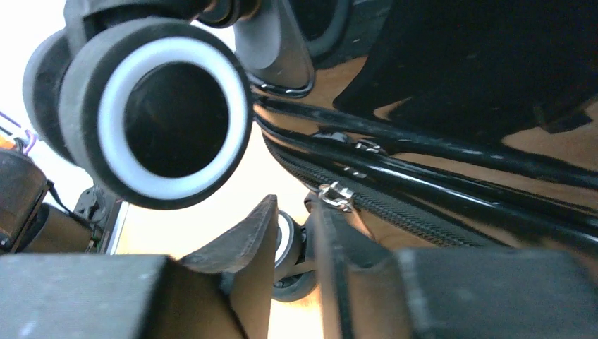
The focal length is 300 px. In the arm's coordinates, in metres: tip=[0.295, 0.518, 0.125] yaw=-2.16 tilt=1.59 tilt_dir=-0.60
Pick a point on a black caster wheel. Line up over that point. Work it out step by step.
Black caster wheel: at (49, 63)
Where the gripper would land: (283, 204)
Error right in the image ≈ -0.034 m
Error up in the image ≈ -0.006 m, ignoring height (the point only appears above the landing spot because of the viewpoint)
Image right, in the arm's axes = (cos(yaw), sin(yaw)) = (cos(-2.16), sin(-2.16)) = (-0.556, -0.831)
Image up, in the arm's axes = (-sin(yaw), cos(yaw)) = (0.831, -0.556)
Move = error right × image right + error up × image up = -0.034 × (-0.556, -0.831) + (-0.006) × (0.831, -0.556) = (0.014, 0.032) m
Target = tip + move = (0.295, 0.518) + (0.014, 0.032) = (0.309, 0.550) m
Distance to move = √(0.014² + 0.032²) = 0.035 m
Already lined up (within 0.02 m)? 0.035 ≥ 0.02, so no
